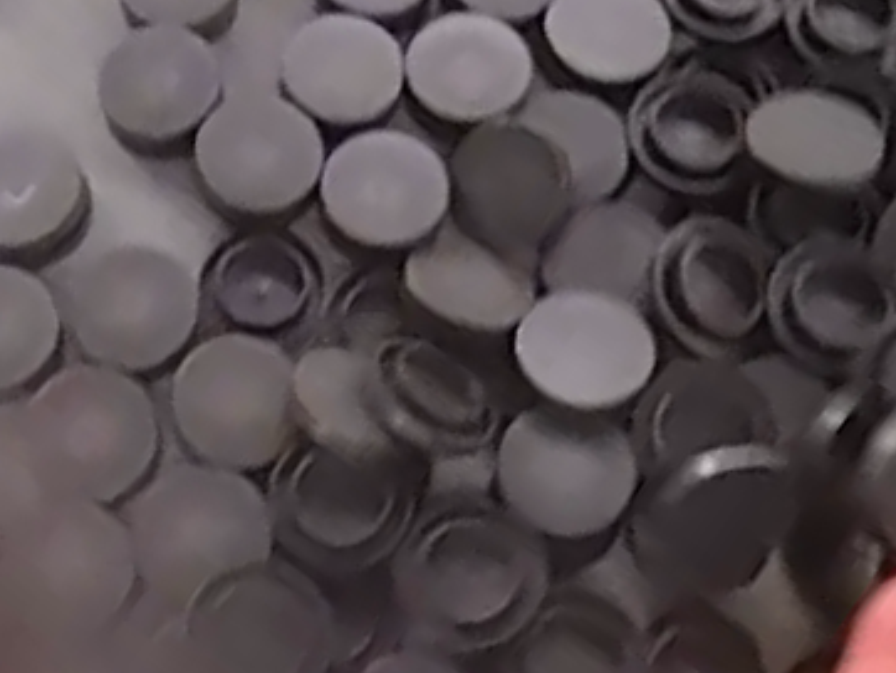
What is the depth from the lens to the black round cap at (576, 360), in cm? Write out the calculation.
Opposite edges: (513, 350), (657, 350)
Actual size across the line of sight ≈ 3.6 cm
Size in the image = 657 - 513 = 144 px
Focal length ≈ 1520 px
Depth = focal length × actual size / size in the image = 1520 × 3.6 / 144 = 38.0 cm
